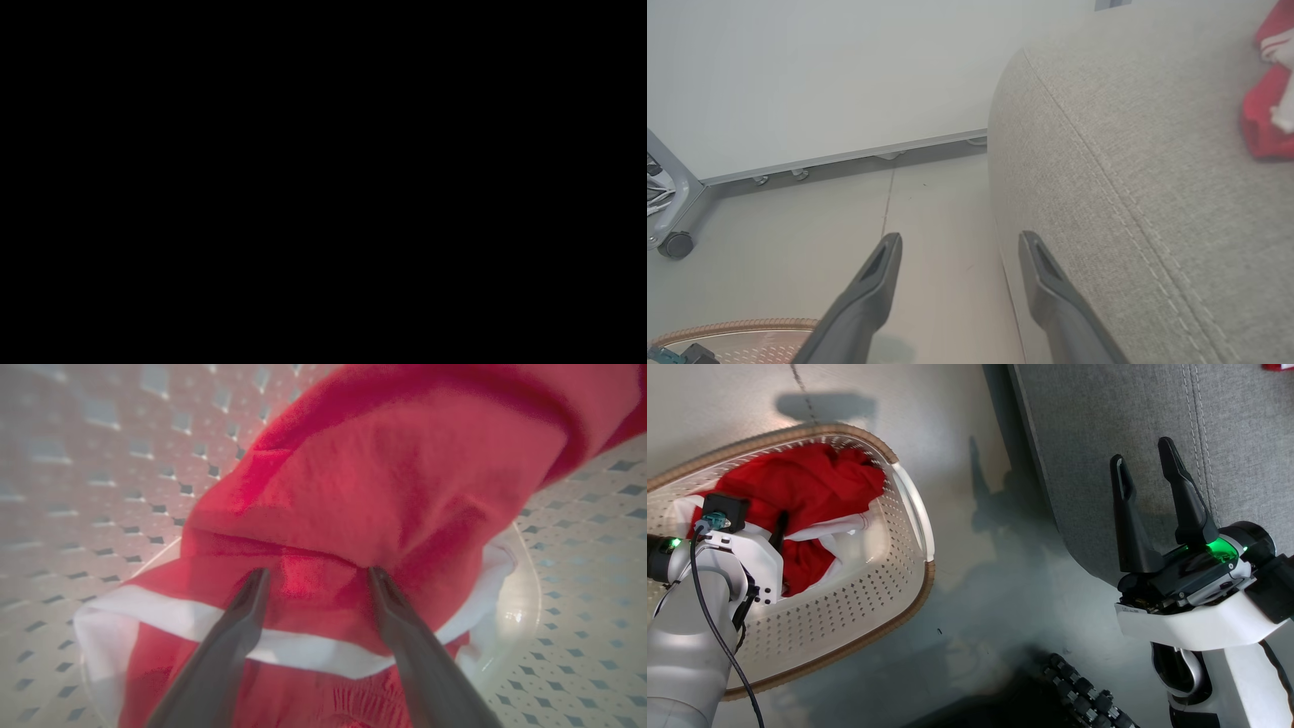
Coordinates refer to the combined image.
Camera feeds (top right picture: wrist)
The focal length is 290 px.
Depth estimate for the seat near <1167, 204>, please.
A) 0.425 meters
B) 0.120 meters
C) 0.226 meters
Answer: B) 0.120 meters
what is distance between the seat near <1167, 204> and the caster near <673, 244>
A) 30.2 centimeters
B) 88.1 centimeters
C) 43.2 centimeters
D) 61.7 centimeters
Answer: B) 88.1 centimeters
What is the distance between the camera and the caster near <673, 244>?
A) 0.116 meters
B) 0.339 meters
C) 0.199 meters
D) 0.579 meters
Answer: D) 0.579 meters
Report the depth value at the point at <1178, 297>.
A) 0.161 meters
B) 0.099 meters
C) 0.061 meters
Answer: B) 0.099 meters
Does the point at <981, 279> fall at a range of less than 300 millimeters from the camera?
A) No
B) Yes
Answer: A) No
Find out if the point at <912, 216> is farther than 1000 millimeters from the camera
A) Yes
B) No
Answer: B) No
